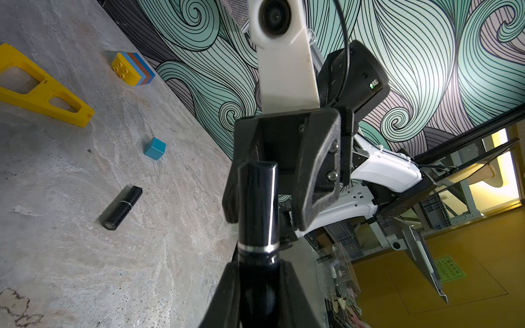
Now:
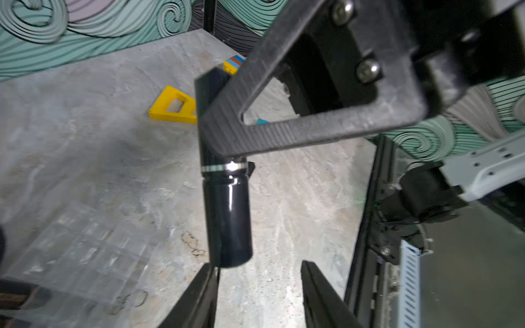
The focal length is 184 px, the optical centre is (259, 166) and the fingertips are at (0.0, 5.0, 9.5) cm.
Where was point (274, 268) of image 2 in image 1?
[149, 314]
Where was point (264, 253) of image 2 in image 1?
[139, 299]
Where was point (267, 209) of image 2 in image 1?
[149, 244]
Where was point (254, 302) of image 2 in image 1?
out of view
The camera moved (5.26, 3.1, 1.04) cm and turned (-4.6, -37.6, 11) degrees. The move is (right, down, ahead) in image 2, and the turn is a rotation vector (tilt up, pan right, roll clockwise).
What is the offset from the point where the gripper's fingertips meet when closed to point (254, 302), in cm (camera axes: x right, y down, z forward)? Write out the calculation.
Match in image 1: out of view, so can't triangulate
Depth by eye: about 27.0 cm
Right of the camera: about -0.7 cm
Down from the camera: about 18.6 cm
From the fingertips = (right, down, depth) - fingertips = (-0.7, 18.6, 27.0) - (0.0, 5.0, 9.5) = (-0.7, 13.6, 17.5) cm
Would the fingertips close on that exact spot? no
